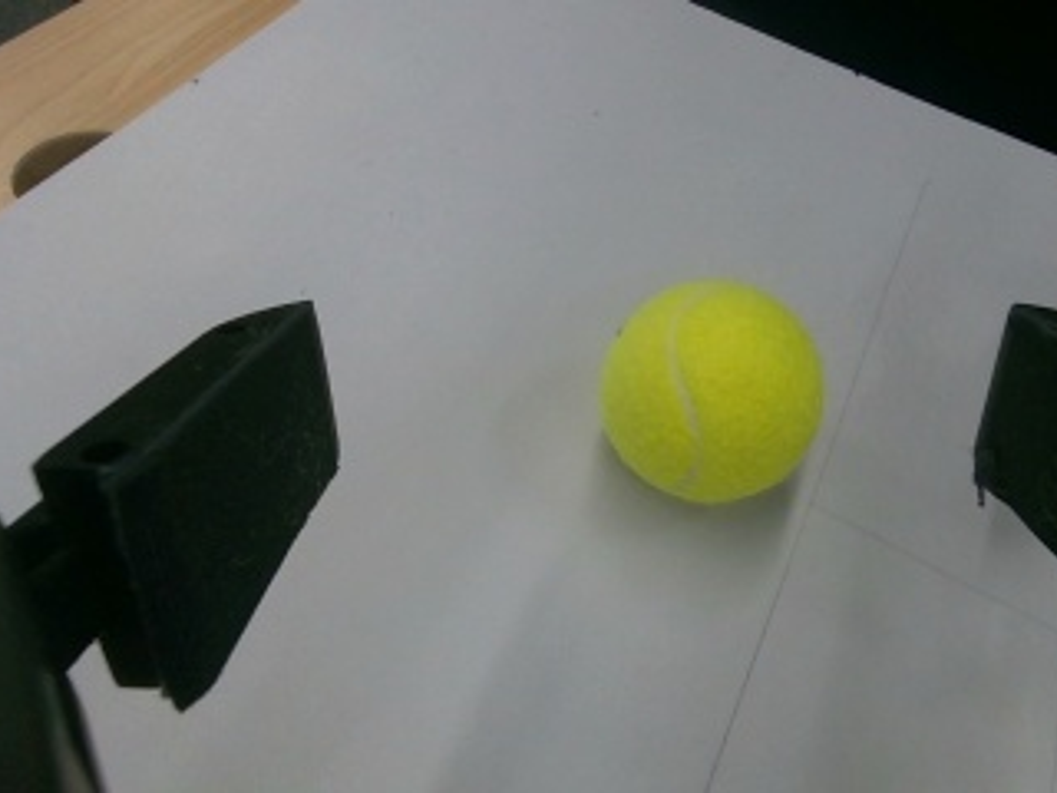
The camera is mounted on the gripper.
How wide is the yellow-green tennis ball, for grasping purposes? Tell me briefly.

Looks like 6.1 cm.

